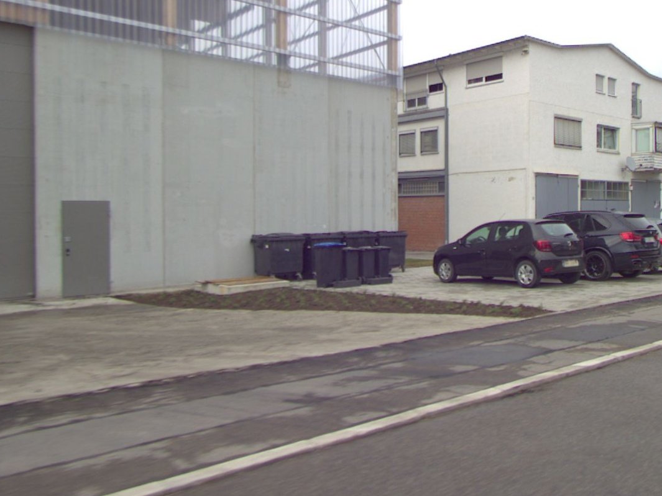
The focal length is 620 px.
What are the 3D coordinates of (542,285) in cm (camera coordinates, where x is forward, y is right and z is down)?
(1335, 469, 80)

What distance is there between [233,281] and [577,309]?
8886 mm

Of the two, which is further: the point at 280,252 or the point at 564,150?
the point at 564,150

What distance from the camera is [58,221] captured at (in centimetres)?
1472

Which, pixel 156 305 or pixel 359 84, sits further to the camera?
pixel 359 84

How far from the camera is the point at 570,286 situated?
1285 centimetres

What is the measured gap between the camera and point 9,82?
1427 centimetres

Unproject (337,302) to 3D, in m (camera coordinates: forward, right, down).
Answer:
(11.90, 0.15, 0.99)

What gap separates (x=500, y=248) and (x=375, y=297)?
353 centimetres

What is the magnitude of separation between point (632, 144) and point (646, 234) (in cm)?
2161

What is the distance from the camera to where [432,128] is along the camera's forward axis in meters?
32.5

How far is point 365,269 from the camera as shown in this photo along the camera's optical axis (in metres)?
15.8

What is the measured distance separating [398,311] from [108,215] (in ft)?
27.4

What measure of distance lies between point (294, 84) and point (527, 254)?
8631 mm

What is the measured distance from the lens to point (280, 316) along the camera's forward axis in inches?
420

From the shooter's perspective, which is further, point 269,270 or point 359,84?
point 359,84

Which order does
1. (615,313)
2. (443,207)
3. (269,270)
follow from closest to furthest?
(615,313), (269,270), (443,207)

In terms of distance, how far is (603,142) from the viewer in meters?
31.7

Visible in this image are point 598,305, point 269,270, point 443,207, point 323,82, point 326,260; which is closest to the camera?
point 598,305

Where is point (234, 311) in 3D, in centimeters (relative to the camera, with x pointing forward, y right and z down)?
(1230, -185, 118)

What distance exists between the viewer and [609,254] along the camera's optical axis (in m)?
14.3

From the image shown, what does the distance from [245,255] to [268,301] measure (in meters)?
4.62

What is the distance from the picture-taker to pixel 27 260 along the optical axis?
14708 millimetres
